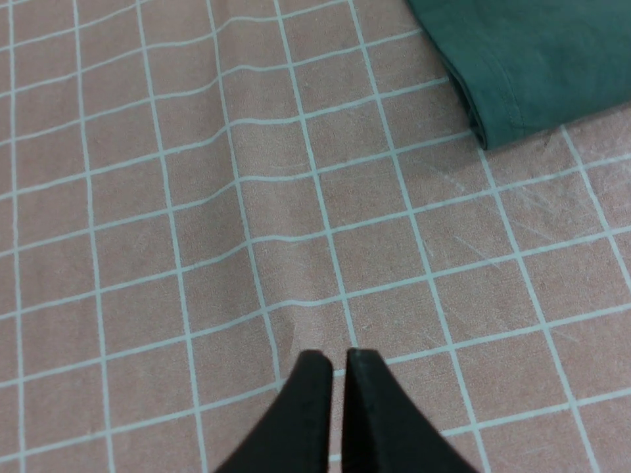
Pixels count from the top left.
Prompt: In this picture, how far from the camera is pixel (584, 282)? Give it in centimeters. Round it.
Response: roughly 31 centimeters

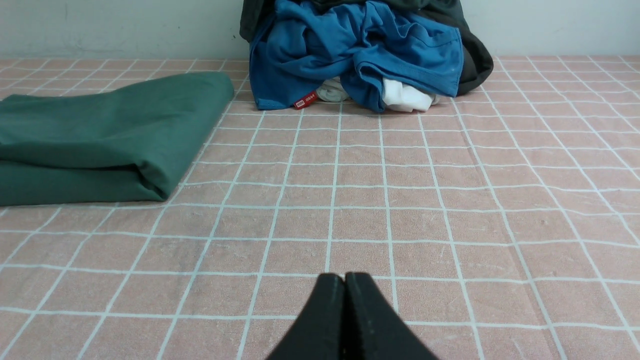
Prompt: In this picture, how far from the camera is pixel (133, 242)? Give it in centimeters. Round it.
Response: roughly 37 centimeters

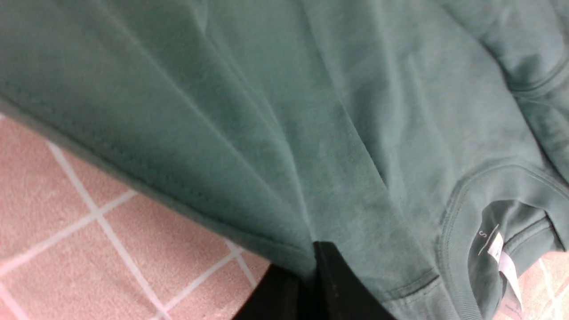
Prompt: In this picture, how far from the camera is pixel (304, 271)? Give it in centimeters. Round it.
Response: roughly 10 centimeters

